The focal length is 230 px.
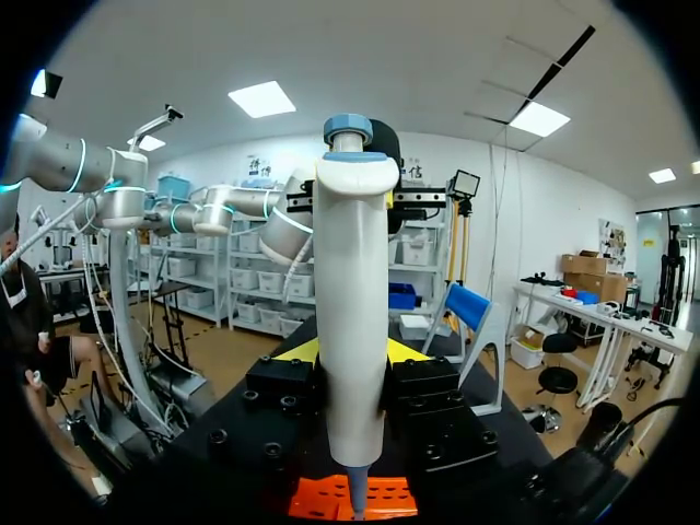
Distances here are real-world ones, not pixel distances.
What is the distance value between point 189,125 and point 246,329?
2.874 meters

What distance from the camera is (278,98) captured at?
1933 millimetres

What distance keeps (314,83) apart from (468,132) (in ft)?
6.366

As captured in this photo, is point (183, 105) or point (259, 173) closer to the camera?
point (183, 105)

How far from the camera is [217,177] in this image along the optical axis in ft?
9.805

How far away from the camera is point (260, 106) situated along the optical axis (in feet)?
6.662

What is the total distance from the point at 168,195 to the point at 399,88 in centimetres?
346.3

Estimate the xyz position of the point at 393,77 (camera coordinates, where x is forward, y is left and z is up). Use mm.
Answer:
(1600, -346, 1610)

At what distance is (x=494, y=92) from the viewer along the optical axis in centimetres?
146.0

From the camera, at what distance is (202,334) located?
216.5 centimetres

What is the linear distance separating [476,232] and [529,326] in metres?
1.315

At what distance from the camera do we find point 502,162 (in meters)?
2.488

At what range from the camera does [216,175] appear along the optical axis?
2990mm

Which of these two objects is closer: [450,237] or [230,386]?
[230,386]

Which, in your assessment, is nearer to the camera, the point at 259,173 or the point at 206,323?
the point at 206,323

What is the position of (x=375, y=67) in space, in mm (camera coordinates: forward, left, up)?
(1487, -180, 1620)

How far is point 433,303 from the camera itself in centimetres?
236.1

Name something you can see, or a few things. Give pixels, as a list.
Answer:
- pipette (357, 317)
